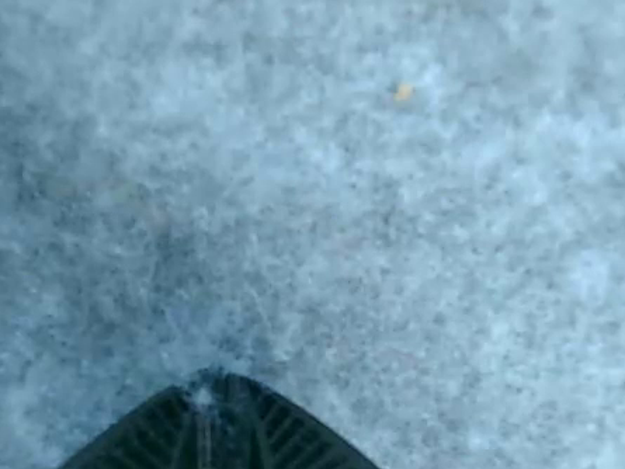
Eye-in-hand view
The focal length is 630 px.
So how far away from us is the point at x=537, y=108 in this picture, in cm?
12

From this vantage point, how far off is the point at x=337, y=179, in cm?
12

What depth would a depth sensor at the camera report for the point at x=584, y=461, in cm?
12

